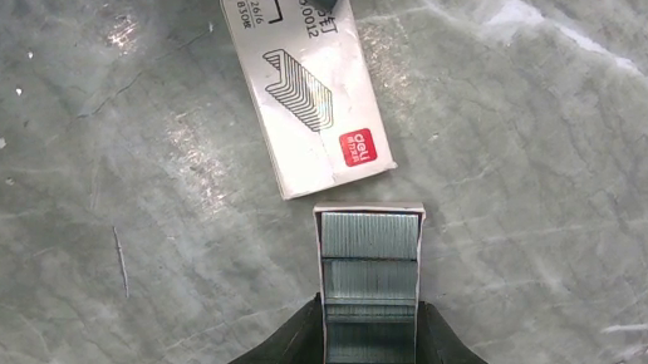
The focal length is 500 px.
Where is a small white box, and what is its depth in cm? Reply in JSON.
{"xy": [300, 57], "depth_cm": 12.4}
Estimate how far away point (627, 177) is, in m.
0.150
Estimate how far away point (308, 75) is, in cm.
12.5
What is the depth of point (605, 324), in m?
0.158
